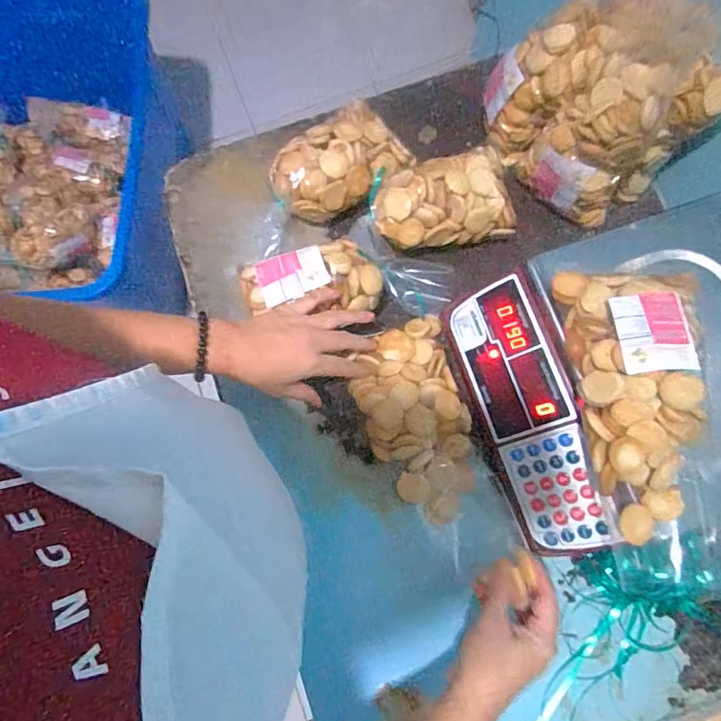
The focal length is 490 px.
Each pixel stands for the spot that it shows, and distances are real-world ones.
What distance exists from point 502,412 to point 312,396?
0.205m

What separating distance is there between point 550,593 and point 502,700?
0.325 ft

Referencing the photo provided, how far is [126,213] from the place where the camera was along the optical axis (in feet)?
3.296

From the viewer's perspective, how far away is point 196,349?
42.8 centimetres

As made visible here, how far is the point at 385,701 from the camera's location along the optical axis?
502 mm

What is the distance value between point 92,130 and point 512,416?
1.331 meters

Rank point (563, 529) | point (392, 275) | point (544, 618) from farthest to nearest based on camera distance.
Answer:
point (392, 275) → point (563, 529) → point (544, 618)

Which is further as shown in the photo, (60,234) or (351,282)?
(60,234)

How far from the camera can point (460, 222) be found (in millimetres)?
557

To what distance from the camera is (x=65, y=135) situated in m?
1.280

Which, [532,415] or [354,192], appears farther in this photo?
[354,192]

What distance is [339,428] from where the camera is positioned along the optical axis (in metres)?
0.568

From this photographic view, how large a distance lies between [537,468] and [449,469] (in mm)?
90

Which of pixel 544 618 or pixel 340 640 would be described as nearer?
pixel 544 618

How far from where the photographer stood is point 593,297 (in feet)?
1.445

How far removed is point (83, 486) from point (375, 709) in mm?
442

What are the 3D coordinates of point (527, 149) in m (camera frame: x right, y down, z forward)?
(0.206, -0.260, 0.605)

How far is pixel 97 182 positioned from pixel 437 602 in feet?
3.844

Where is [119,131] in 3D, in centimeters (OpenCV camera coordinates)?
(-62.4, -59.5, 127.7)

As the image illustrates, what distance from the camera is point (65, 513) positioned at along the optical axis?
21.9cm

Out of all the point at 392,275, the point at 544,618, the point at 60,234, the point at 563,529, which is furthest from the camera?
the point at 60,234

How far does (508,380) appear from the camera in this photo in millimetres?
524

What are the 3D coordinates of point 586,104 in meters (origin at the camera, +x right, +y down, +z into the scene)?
(0.222, -0.251, 0.480)
